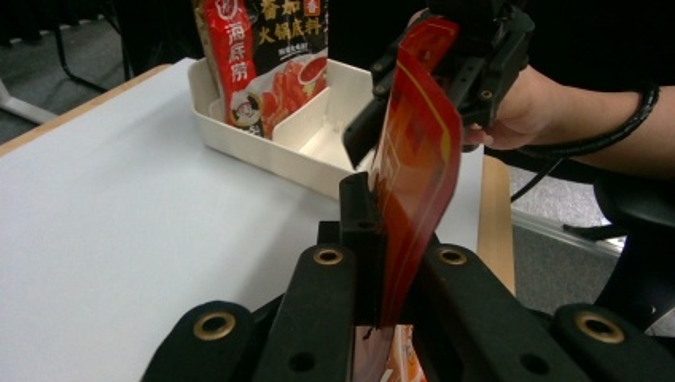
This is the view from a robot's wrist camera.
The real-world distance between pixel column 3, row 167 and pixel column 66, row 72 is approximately 1729 millimeters.
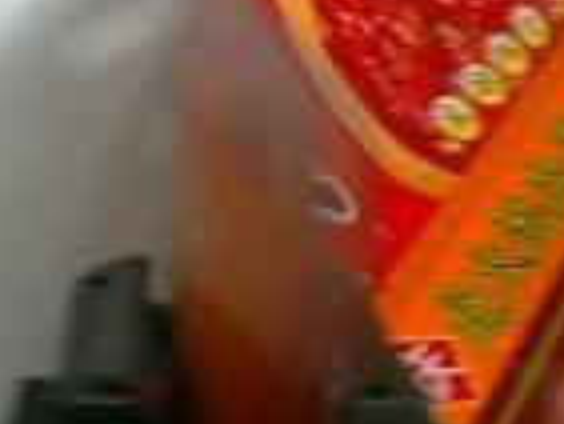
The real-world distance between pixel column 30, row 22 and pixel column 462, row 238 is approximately 74 millimeters.
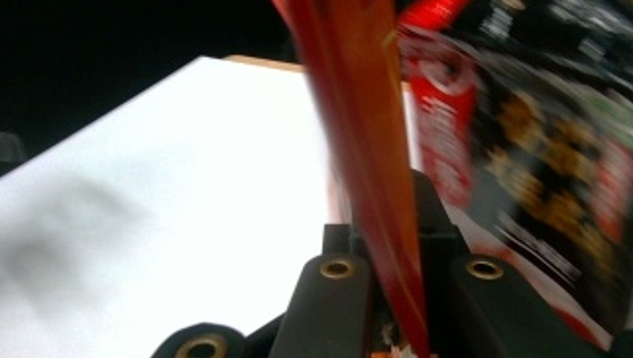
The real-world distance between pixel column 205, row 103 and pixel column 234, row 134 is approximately 125 millimeters.
